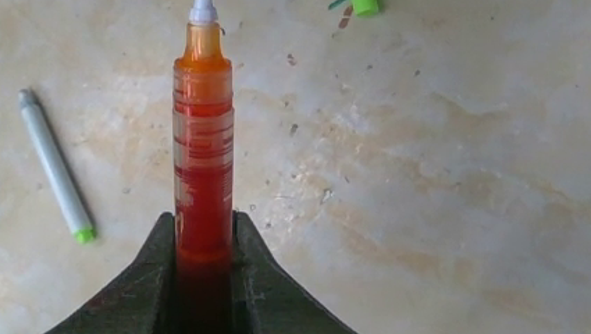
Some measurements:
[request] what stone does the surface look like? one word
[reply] Marble
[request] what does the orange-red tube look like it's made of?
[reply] It looks like see-through plastic.
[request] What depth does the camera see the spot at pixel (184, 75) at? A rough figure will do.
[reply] Roughly 9 centimeters.
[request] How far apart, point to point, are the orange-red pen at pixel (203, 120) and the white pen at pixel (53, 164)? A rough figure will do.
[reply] Roughly 21 centimeters.
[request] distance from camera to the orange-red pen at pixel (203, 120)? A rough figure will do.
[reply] Roughly 9 centimeters.
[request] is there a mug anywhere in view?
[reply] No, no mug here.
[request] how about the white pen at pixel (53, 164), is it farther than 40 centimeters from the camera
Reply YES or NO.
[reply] NO.
